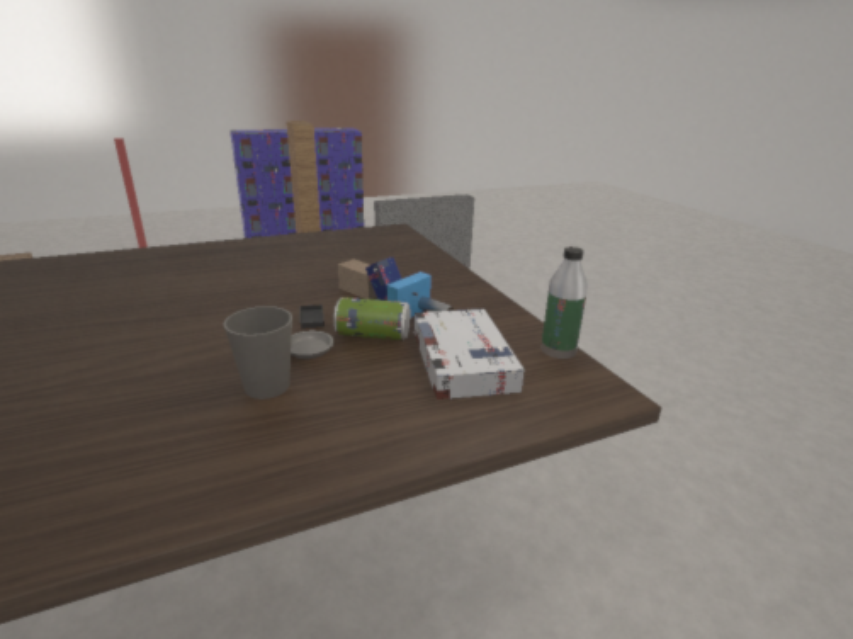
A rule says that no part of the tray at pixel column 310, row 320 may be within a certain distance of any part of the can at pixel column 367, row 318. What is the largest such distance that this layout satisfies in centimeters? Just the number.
3.5
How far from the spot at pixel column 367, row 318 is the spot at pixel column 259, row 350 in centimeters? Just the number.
22.0
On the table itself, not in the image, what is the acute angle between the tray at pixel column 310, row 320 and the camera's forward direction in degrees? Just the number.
14
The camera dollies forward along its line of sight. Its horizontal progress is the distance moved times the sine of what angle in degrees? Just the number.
64
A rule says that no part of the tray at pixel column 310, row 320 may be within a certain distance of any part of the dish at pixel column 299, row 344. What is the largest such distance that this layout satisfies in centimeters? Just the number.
3.9
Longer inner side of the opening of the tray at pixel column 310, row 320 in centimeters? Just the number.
7.3
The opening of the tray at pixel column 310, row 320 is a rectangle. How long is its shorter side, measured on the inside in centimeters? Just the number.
3.9
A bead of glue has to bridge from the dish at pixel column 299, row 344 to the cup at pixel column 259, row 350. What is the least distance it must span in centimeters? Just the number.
4.3
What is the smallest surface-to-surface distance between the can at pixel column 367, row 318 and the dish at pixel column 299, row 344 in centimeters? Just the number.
1.3
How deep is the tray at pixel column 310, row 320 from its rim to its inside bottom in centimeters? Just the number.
0.9
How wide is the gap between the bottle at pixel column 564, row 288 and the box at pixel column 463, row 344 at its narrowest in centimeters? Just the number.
7.8
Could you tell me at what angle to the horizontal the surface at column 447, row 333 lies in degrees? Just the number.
0
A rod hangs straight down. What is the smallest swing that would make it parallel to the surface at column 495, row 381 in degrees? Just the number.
0
